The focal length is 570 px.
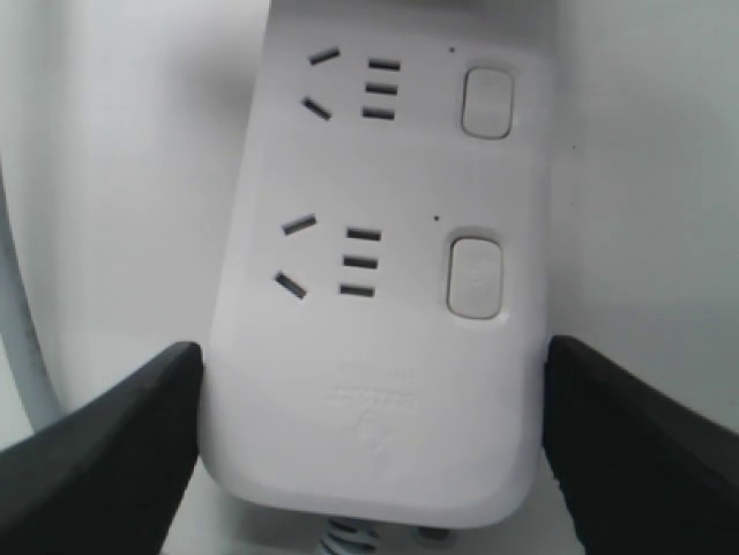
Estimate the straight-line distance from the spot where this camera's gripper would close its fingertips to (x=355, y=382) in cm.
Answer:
0.9

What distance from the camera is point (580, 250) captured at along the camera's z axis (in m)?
0.15

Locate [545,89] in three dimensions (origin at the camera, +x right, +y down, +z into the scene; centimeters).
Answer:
(4.2, -3.8, 13.5)

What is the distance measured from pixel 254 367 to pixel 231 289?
2.3cm

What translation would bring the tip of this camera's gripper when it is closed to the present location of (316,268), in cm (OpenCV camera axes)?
(-1.2, -2.8, 0.1)

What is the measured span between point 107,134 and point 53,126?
0.60 inches

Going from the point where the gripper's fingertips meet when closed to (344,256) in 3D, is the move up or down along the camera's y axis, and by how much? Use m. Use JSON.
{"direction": "up", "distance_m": 0.031}

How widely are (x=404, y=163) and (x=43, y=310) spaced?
3.93 inches

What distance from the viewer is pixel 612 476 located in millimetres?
67

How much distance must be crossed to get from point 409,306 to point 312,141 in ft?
0.14

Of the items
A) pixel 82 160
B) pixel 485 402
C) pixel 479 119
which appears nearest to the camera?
pixel 485 402

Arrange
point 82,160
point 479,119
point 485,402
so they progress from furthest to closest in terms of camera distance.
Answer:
1. point 82,160
2. point 479,119
3. point 485,402

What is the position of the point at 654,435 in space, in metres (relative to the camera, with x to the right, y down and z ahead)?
(0.040, 0.026, 0.080)

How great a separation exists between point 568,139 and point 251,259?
0.10 m

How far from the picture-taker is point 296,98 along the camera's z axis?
0.13 m

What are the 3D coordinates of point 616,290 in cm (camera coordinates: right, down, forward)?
(6.6, 1.0, 15.1)

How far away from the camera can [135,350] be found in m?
0.14

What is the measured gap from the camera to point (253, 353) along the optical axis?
0.373 feet

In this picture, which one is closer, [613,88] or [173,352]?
[173,352]

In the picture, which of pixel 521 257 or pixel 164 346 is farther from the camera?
pixel 164 346

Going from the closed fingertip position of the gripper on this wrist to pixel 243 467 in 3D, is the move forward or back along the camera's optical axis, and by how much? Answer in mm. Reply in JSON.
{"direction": "back", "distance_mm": 25}

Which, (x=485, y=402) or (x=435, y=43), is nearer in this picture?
(x=485, y=402)

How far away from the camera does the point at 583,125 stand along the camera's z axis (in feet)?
0.53

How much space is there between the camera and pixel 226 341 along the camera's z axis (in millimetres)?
116

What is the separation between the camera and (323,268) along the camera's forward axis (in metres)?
0.12

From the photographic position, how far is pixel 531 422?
84 millimetres

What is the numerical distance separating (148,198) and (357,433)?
0.286ft
